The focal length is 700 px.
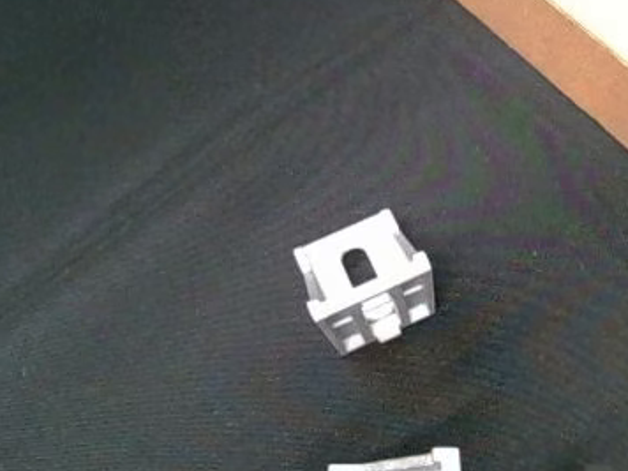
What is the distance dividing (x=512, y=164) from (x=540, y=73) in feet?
0.131

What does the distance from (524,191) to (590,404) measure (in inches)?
2.94

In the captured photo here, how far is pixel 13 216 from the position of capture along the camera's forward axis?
0.269 meters

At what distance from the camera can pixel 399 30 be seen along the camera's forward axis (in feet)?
0.887

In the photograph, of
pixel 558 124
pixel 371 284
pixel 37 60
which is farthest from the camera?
pixel 37 60

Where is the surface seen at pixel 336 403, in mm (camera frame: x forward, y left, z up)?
(218, -7, -53)

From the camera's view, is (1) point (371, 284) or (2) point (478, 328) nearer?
(1) point (371, 284)

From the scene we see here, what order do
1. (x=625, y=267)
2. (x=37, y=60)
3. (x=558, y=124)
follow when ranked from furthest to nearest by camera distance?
(x=37, y=60)
(x=558, y=124)
(x=625, y=267)

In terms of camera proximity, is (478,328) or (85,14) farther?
(85,14)

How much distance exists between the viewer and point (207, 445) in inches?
8.69

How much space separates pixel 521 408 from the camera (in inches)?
8.09

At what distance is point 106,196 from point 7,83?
7.4 cm

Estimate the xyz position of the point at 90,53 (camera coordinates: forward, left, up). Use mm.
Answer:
(294, 90, 74)

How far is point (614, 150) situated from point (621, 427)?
0.095 metres

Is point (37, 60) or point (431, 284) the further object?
point (37, 60)

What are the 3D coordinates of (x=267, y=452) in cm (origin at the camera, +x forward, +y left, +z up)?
(21.6, 1.4, -6.7)

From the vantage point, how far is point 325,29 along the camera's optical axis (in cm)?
27.7

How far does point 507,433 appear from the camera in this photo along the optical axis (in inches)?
8.02

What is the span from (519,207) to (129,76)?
0.162 meters

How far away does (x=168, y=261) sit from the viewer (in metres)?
0.249

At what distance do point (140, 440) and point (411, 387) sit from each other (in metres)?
0.088

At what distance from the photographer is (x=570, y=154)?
23.6 centimetres

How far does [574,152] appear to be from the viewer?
0.773 feet
